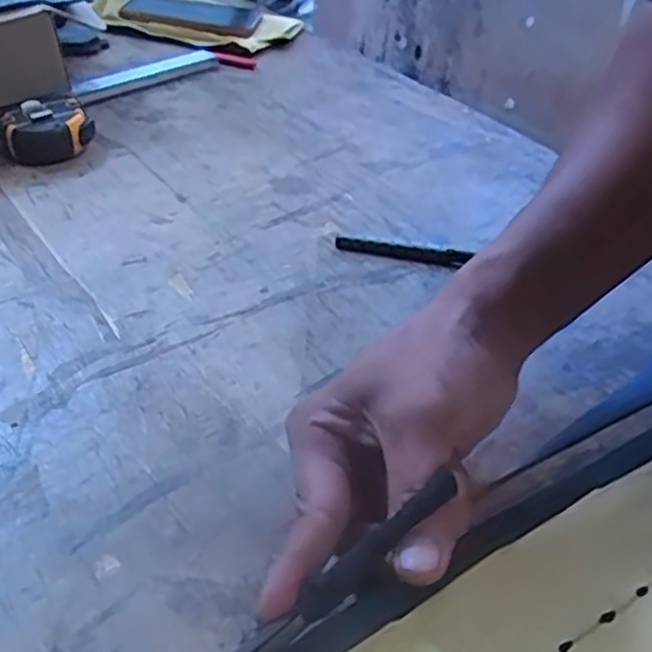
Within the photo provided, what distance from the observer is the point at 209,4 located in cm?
90.8

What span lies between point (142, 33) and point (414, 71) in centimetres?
151.7

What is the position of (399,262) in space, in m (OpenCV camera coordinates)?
(0.050, -0.045, 0.504)

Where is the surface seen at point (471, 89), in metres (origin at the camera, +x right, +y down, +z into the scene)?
(0.403, -0.668, 2.061)

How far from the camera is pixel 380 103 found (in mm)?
724

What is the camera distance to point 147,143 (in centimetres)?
62.4

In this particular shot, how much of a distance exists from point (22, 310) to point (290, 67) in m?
0.485

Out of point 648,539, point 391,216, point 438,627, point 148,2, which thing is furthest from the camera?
point 148,2

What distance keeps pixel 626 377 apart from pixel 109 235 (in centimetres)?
35.8

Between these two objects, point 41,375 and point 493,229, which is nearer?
point 41,375

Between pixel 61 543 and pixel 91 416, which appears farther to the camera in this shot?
pixel 91 416

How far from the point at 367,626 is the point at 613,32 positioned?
1.843 m

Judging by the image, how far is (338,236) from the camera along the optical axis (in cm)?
52.4

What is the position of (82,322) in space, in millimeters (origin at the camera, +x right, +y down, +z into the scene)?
(-157, -2, 424)

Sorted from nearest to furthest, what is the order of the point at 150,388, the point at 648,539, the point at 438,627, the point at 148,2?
the point at 438,627 < the point at 648,539 < the point at 150,388 < the point at 148,2

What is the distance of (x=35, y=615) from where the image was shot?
27.4 cm

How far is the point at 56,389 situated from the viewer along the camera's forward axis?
14.87 inches

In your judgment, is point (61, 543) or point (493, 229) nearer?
point (61, 543)

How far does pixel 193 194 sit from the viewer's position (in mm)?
559

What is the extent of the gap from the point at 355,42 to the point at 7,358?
2.144 metres

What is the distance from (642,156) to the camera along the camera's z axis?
34.2 cm

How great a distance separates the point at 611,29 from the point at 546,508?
68.78 inches

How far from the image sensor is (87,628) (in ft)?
0.896
